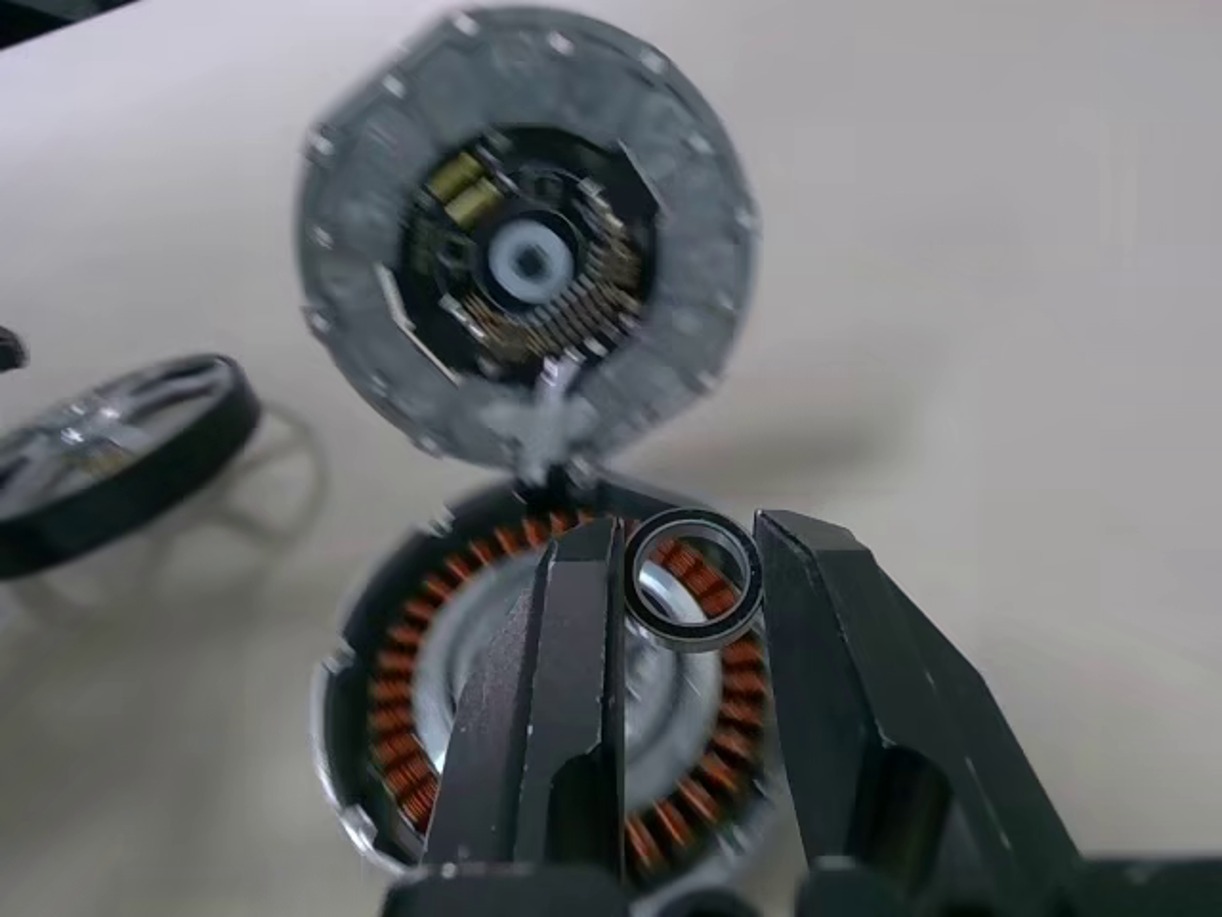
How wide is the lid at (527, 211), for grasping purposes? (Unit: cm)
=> 9.1 cm.
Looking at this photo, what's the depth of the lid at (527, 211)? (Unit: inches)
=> 5.9 in.
